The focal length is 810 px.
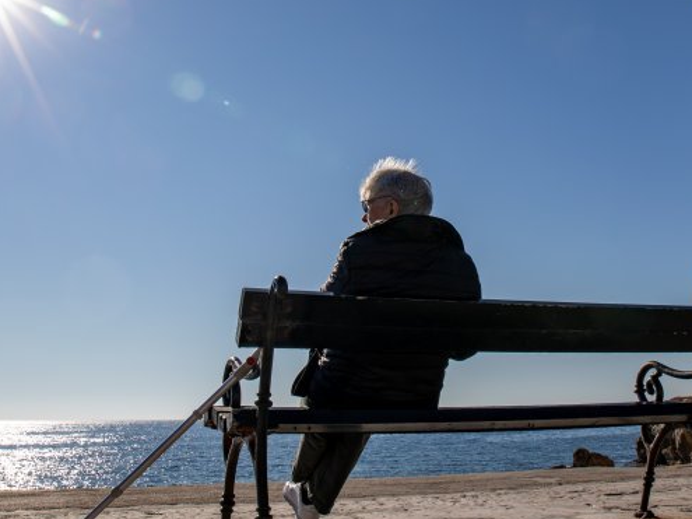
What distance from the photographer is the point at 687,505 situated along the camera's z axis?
3.48m

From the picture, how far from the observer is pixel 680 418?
9.59 feet

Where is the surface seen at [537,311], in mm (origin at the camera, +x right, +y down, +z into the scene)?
(633, 170, 2663)

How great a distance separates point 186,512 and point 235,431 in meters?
1.49

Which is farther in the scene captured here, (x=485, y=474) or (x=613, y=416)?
(x=485, y=474)

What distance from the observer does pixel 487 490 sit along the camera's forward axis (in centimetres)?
439

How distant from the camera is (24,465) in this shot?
237 ft

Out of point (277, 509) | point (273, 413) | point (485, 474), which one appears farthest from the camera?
point (485, 474)

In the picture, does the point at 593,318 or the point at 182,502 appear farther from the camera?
the point at 182,502

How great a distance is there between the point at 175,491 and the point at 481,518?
75.1 inches

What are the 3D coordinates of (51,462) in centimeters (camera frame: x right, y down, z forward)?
(-2624, 1799, 7562)

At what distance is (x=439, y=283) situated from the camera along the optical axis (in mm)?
2774

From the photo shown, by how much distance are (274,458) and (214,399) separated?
5717 cm

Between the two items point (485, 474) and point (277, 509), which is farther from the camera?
point (485, 474)

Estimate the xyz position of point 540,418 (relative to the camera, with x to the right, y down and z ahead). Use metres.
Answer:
(0.62, 0.51, 2.59)

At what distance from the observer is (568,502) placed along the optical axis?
3.76 metres

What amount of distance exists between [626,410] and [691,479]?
89.5 inches

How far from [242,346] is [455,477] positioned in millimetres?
3116

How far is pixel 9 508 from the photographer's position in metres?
3.84

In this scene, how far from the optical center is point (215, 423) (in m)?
2.71

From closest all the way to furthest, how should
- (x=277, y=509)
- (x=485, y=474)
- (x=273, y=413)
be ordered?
(x=273, y=413) < (x=277, y=509) < (x=485, y=474)

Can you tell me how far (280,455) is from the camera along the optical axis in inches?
2554

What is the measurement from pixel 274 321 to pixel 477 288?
2.73ft
